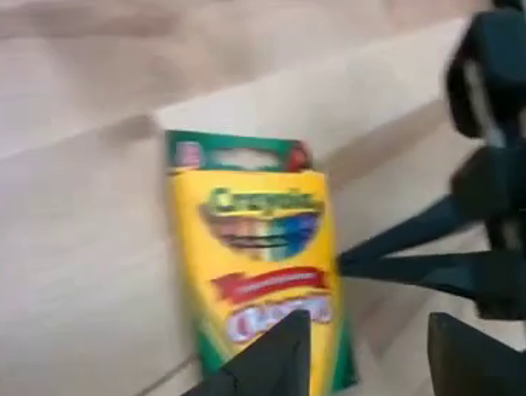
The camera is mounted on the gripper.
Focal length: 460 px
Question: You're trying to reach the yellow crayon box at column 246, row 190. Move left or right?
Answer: Looks like left.

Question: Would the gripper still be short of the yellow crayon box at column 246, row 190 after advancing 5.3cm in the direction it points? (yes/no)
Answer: yes

